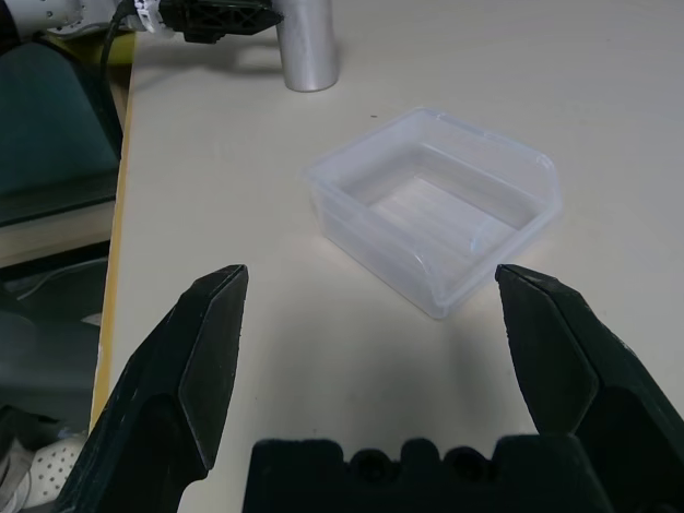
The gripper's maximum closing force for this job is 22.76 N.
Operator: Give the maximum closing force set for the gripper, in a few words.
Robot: 22.76 N
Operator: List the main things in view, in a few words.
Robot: Clear plastic container, silver cylinder, black gripper fingers, part of another robot arm, pale table
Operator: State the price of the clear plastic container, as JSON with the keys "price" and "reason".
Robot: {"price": null, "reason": "The price can't be told from the photo."}
Operator: Find the difference in distance from the camera, the box at [436, 206] versus point [224, 379].
Robot: Roughly 16.3 cm.
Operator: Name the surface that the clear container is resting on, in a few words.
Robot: A pale tabletop with a yellowish edge
